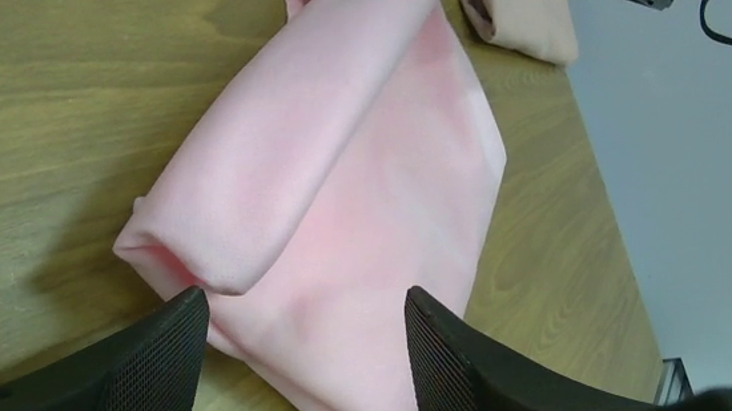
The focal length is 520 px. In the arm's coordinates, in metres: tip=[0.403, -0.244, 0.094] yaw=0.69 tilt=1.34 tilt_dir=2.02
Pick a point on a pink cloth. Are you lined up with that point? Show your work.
Pink cloth: at (309, 242)
Where the gripper would land if it went straight down: (171, 331)
Error right in the image: about 0.045 m
Error up in the image: about 0.041 m
Image right, in the arm's axes = (cos(yaw), sin(yaw)) = (cos(0.69), sin(0.69)) = (0.771, 0.637)
Image up, in the arm's axes = (-sin(yaw), cos(yaw)) = (-0.637, 0.771)
Move = error right * image right + error up * image up = 0.045 * (0.771, 0.637) + 0.041 * (-0.637, 0.771) = (0.009, 0.060) m
Goal = tip + move = (0.403, -0.244) + (0.009, 0.060) = (0.412, -0.184) m
Length of the move = sqrt(0.009^2 + 0.060^2) = 0.061 m
Lined up (within 0.02 m)? 0.061 >= 0.02, so no
